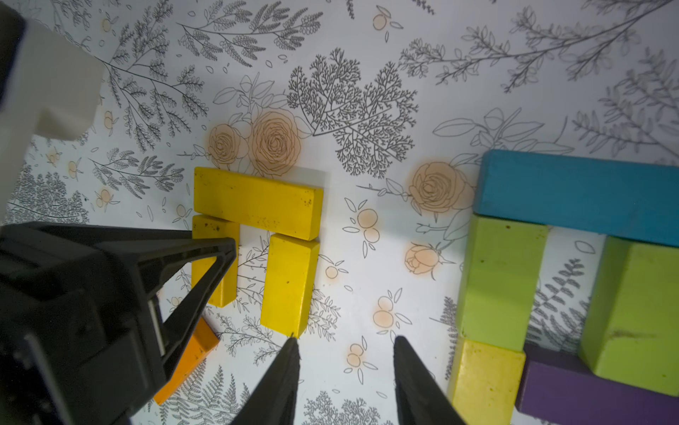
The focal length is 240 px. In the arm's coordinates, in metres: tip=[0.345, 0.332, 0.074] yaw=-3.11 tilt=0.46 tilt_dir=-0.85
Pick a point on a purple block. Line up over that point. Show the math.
Purple block: pixel (564, 394)
Spot straight below the gripper: (372, 289)
Offset right in the picture: about 0.096 m
Offset up in the picture: about -0.031 m
Picture right, in the arm's axes = (cos(yaw), sin(yaw)) = (cos(-3.11), sin(-3.11)) = (-1.000, -0.032)
Picture up, in the arm's axes = (-sin(yaw), cos(yaw)) = (0.032, -1.000)
Move = offset right * picture right + offset up * picture up = 0.096 * (-1.000, -0.032) + (-0.031) * (0.032, -1.000) = (-0.097, 0.028) m
Target = tip + move = (0.345, 0.332) + (-0.097, 0.028) = (0.248, 0.360) m
Distance to move = sqrt((-0.097)^2 + 0.028^2) = 0.101 m
Lined up before moving (within 0.02 m)? 0.101 >= 0.02, so no
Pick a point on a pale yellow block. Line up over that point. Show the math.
Pale yellow block: pixel (486, 366)
Spot straight below the gripper: (372, 289)
Offset right in the picture: about 0.062 m
Offset up in the picture: about -0.025 m
Picture right, in the arm's axes = (cos(yaw), sin(yaw)) = (cos(-3.11), sin(-3.11)) = (-1.000, -0.032)
Picture up, in the arm's axes = (-sin(yaw), cos(yaw)) = (0.032, -1.000)
Move = offset right * picture right + offset up * picture up = 0.062 * (-1.000, -0.032) + (-0.025) * (0.032, -1.000) = (-0.063, 0.023) m
Target = tip + move = (0.345, 0.332) + (-0.063, 0.023) = (0.282, 0.355) m
Distance to move = sqrt((-0.063)^2 + 0.023^2) = 0.067 m
Lined up before moving (within 0.02 m)? 0.067 >= 0.02, so no
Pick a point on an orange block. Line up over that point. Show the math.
Orange block: pixel (203, 341)
Spot straight below the gripper: (372, 289)
Offset right in the picture: about -0.131 m
Offset up in the picture: about -0.053 m
Picture right, in the arm's axes = (cos(yaw), sin(yaw)) = (cos(-3.11), sin(-3.11)) = (-1.000, -0.032)
Picture up, in the arm's axes = (-sin(yaw), cos(yaw)) = (0.032, -1.000)
Move = offset right * picture right + offset up * picture up = -0.131 * (-1.000, -0.032) + (-0.053) * (0.032, -1.000) = (0.129, 0.057) m
Target = tip + move = (0.345, 0.332) + (0.129, 0.057) = (0.474, 0.389) m
Distance to move = sqrt(0.129^2 + 0.057^2) = 0.141 m
Lined up before moving (within 0.02 m)? 0.141 >= 0.02, so no
